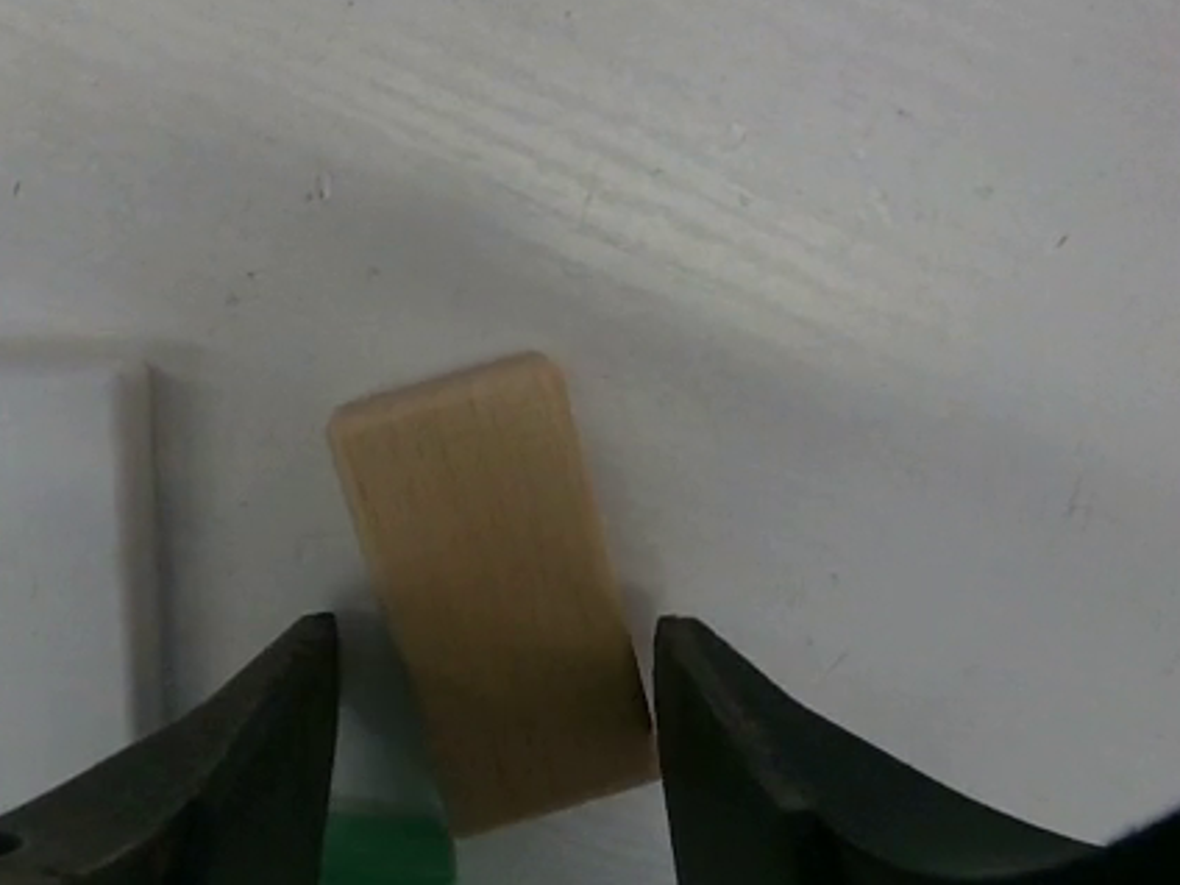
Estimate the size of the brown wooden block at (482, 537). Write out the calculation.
Physical size ~ 6.0 cm
Opposite edges: (437, 378), (559, 809)
Size in pixels = sqrt((559 - 437)**2 + (809 - 378)**2) = 448 px
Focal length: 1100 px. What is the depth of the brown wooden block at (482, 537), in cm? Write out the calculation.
Distance from the camera = focal length * physical size / size in pixels = 1100 * 6.0 / 448 = 14.7 cm
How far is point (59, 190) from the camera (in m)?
0.139
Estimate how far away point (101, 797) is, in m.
0.085
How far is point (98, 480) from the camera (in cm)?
13.6
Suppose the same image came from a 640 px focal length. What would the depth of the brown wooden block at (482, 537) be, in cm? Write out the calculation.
Distance from the camera = focal length * physical size / size in pixels = 640 * 6.0 / 448 = 8.6 cm
